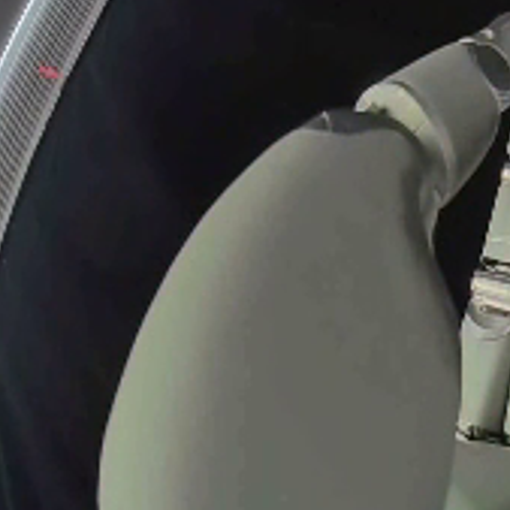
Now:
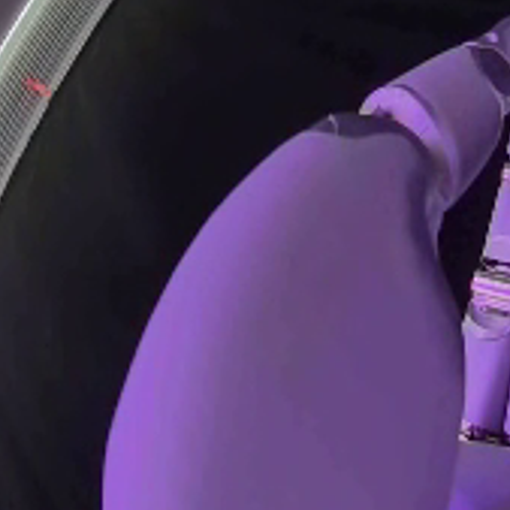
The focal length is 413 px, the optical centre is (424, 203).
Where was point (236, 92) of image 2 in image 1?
[250, 52]
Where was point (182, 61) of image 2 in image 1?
[193, 30]
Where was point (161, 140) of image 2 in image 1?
[177, 108]
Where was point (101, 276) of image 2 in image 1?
[125, 249]
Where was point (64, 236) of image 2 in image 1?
[87, 216]
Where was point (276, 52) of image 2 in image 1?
[287, 10]
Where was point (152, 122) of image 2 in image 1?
[167, 92]
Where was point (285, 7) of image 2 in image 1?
out of view
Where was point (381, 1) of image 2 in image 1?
out of view
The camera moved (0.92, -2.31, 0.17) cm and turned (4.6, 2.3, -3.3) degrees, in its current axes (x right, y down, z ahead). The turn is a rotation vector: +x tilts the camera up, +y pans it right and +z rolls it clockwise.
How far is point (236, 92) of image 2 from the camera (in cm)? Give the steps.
In image 1: (250, 52)
Lens distortion: too large to triangulate
Depth by eye ≈ 76.4 cm
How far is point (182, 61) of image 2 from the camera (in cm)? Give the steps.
In image 1: (193, 30)
Lens distortion: too large to triangulate
Depth by eye ≈ 81.5 cm
